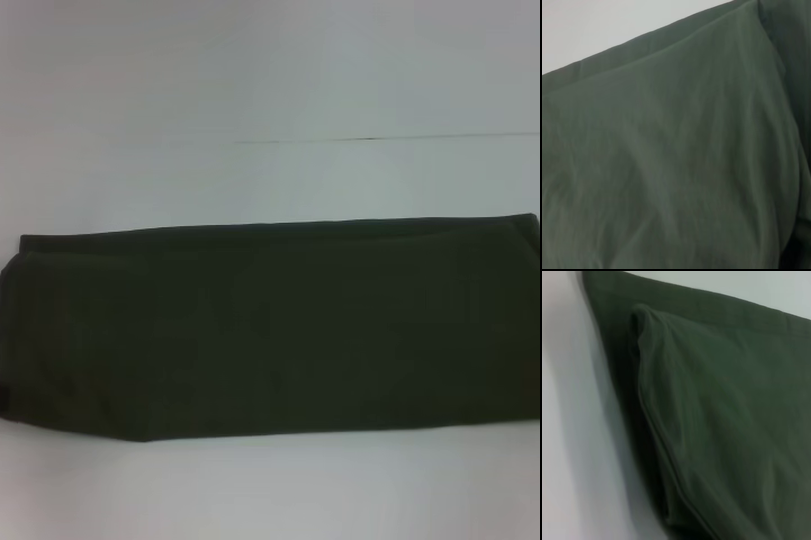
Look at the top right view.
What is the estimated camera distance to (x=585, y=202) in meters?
0.316

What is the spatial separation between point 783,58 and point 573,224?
230 mm

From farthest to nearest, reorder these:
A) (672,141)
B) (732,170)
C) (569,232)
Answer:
(569,232) → (672,141) → (732,170)

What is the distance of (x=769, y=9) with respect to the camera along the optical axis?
0.850ft

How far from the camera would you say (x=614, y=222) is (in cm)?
28.5

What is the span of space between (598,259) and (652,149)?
0.101 metres

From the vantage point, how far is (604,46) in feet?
1.232

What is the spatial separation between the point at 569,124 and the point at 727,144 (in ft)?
0.647

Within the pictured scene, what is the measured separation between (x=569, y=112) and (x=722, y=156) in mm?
205

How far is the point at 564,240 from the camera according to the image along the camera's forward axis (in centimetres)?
31.4

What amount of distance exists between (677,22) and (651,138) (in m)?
0.113

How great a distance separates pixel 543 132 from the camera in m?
0.395

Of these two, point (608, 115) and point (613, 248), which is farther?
point (608, 115)

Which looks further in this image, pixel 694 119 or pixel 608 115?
pixel 608 115

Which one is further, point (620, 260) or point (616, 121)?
point (616, 121)

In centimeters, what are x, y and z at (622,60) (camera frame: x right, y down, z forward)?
(-5.5, -7.6, 34.8)

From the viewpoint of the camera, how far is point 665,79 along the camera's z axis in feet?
0.981

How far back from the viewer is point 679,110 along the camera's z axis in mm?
278

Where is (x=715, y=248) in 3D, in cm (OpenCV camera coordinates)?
(2.6, 7.6, 22.8)

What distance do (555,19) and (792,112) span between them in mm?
371

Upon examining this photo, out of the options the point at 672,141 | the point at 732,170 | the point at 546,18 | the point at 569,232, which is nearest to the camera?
the point at 732,170

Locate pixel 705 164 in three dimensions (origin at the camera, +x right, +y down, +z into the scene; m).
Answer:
(0.021, 0.022, 0.248)

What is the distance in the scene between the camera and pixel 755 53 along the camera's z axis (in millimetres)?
253
